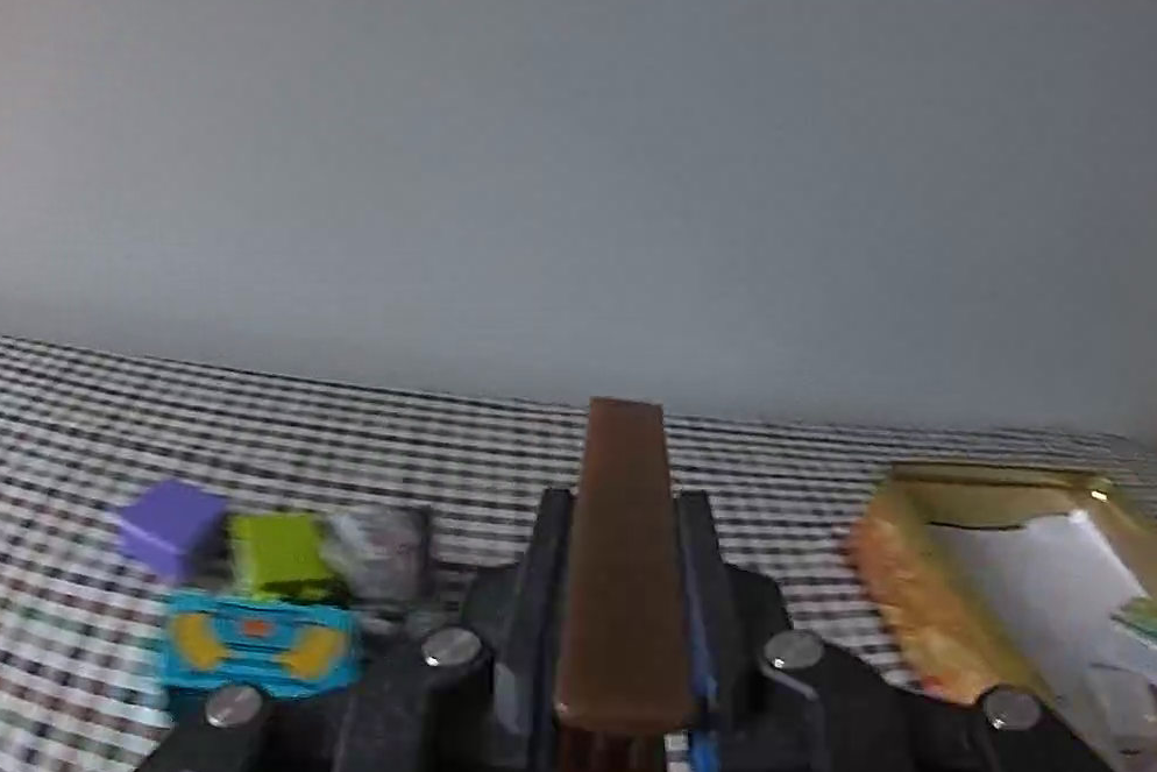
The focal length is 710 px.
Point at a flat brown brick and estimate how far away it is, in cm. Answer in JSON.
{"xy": [618, 587], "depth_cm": 9.5}
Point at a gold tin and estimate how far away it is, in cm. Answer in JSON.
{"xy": [995, 504], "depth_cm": 40.4}
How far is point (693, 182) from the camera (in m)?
0.440
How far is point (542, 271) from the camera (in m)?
0.442
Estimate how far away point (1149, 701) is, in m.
0.253
